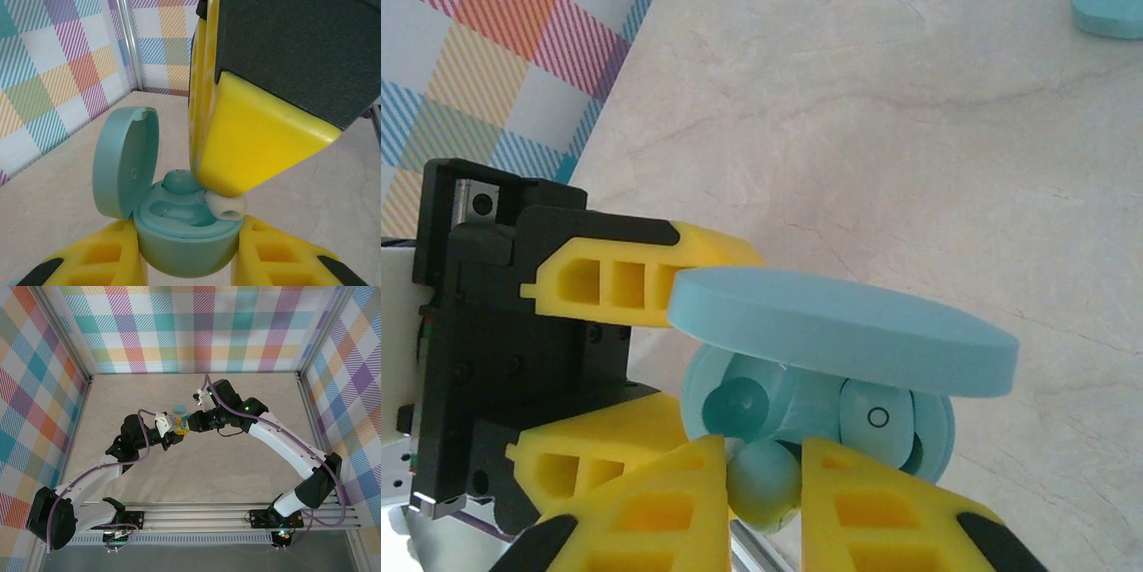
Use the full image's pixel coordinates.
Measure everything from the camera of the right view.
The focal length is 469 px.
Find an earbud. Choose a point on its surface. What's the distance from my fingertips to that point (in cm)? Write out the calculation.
Where the fingertips would meet: pixel (764, 464), depth ≈ 9.3 cm
Earbud: pixel (764, 486), depth ≈ 8.3 cm
Ahead = object depth - fingertip depth = 8.3 - 9.3 = -1.0 cm
Right of the fingertips ≈ 0.0 cm
Down from the fingertips ≈ 0.0 cm
Distance = √(ahead² + right² + down²) = √((-1.0)² + 0.0² + 0.0²) = 1.0 cm
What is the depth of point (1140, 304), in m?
0.266
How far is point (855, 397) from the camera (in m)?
0.095
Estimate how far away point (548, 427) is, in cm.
11.4
